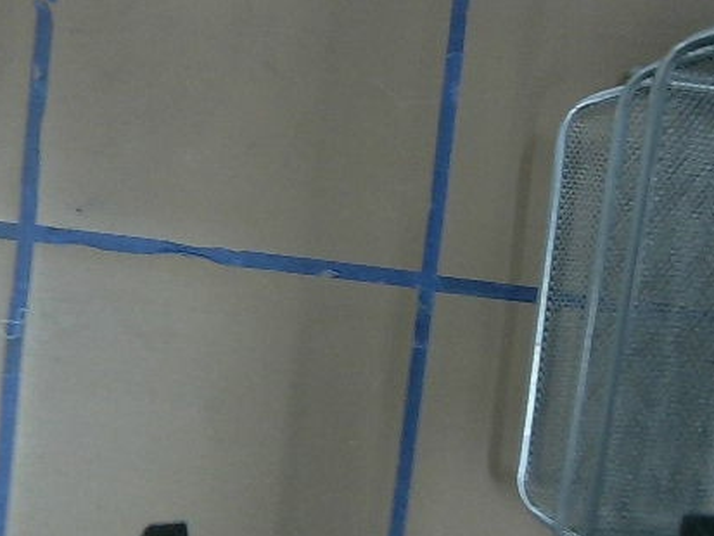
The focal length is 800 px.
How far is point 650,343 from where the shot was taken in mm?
473

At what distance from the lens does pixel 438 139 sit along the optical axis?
47.4 cm

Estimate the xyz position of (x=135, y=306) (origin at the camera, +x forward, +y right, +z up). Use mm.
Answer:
(476, -130, -23)

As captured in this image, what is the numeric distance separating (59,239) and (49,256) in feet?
0.039

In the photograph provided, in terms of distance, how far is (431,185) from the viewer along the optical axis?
47.7cm

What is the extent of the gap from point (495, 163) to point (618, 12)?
4.53 inches

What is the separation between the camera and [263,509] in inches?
19.34

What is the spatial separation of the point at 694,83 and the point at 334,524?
33.8 cm

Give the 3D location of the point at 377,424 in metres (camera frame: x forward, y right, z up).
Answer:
(0.489, 0.013, -0.095)

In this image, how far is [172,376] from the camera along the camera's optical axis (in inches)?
18.94

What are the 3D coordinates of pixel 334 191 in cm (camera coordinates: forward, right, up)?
(47.5, -1.3, 4.6)

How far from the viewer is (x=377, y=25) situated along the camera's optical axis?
0.467 metres

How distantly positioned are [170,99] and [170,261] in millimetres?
95

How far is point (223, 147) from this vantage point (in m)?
0.470

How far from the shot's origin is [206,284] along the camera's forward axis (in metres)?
0.477

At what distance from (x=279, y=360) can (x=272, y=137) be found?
0.435 ft

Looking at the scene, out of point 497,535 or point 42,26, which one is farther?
point 497,535

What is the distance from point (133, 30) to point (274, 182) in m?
0.118

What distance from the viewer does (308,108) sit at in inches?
18.49
